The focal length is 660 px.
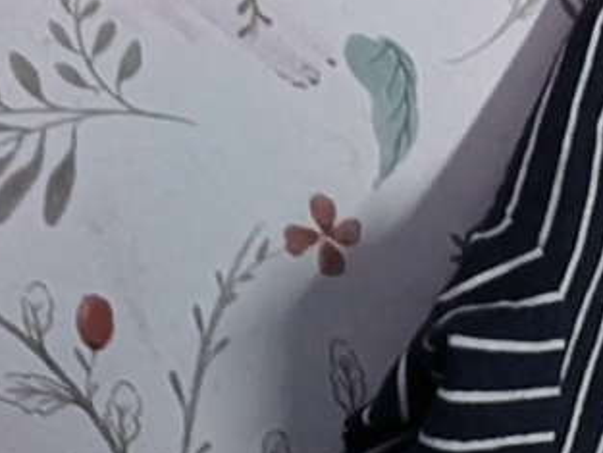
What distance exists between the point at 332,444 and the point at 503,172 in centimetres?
5.8

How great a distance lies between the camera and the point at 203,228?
101 mm

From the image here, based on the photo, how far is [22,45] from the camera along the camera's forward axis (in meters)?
0.098

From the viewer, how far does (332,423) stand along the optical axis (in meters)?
0.100

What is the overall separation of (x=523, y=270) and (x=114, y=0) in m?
0.084

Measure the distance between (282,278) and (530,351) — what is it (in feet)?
0.143

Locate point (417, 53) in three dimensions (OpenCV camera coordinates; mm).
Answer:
(21, -32, 117)

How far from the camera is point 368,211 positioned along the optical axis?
0.109 m

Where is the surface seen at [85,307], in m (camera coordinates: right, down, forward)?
(-0.032, 0.012, 0.093)

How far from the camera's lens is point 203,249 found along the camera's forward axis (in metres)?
0.100

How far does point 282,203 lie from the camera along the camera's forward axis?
105 mm

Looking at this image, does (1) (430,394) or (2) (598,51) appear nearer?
(1) (430,394)

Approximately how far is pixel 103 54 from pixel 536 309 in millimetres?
85

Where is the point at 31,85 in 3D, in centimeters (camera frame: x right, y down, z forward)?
(-4.3, -2.3, 9.7)

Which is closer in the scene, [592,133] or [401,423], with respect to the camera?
[401,423]

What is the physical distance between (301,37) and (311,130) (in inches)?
0.68

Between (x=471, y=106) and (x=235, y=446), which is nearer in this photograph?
(x=235, y=446)

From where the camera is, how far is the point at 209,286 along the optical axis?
99 mm

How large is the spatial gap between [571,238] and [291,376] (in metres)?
0.058

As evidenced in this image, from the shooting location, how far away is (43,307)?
0.092 m

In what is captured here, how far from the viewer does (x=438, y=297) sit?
10.8 cm
